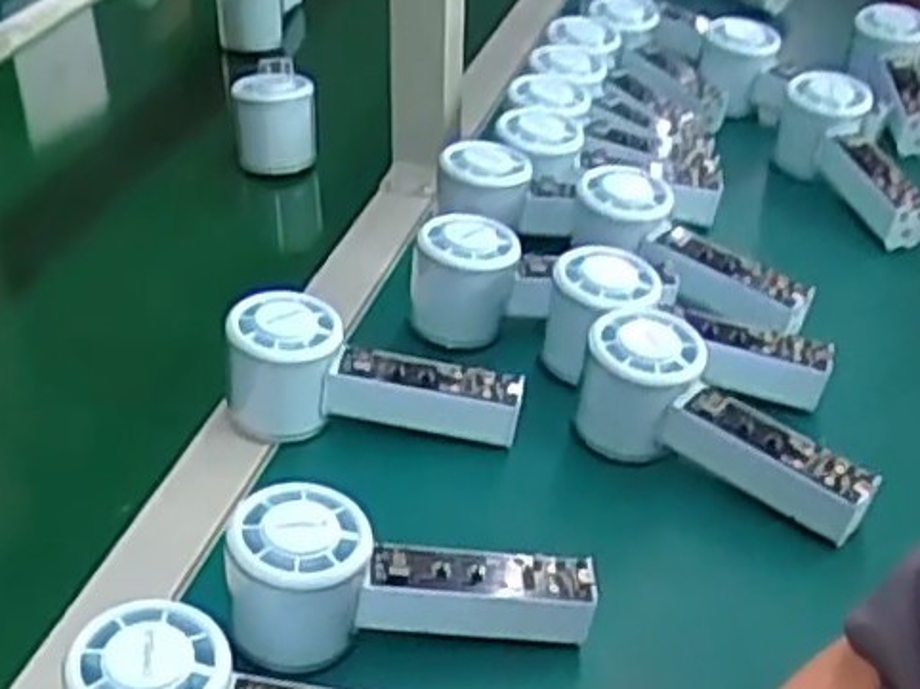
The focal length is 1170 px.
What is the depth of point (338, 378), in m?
0.587
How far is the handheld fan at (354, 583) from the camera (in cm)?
50.4
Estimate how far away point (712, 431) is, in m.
0.559
